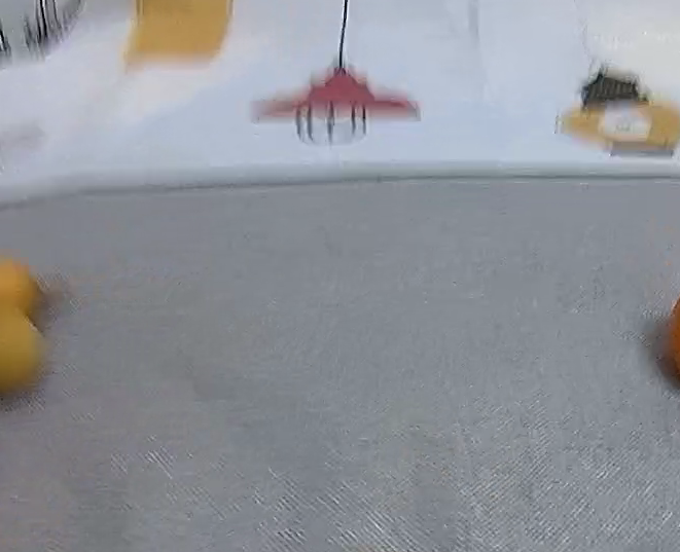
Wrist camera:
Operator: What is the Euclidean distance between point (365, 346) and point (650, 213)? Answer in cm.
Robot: About 13.3cm.
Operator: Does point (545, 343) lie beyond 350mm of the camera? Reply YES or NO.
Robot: NO.
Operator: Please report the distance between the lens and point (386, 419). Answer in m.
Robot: Roughly 0.207m from the viewpoint.
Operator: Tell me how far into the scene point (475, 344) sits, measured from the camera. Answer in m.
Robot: Somewhere near 0.228m.
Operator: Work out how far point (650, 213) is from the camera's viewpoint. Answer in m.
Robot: Point (650, 213) sits about 0.285m away.
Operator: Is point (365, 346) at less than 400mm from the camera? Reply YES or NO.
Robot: YES.
